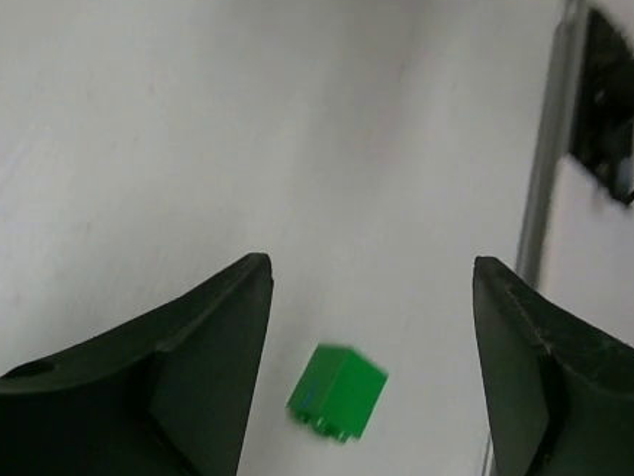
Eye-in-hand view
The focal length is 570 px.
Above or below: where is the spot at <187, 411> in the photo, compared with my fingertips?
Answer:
Below.
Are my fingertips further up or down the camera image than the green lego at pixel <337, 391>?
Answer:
Up.
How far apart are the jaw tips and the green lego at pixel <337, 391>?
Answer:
~16.9cm.
